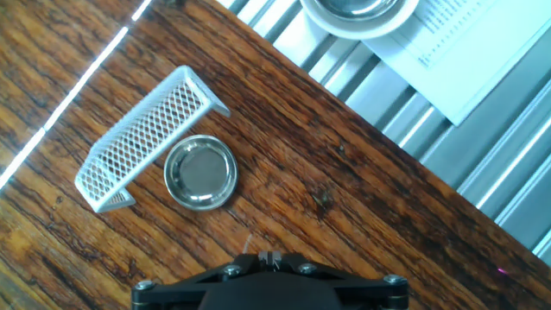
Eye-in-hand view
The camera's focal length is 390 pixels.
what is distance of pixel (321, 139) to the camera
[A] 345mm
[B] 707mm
A
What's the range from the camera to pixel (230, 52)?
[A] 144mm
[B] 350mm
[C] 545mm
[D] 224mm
B
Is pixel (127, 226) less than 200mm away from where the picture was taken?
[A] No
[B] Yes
A
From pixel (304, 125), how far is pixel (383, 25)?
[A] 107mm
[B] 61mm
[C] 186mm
A
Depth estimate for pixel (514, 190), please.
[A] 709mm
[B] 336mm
B
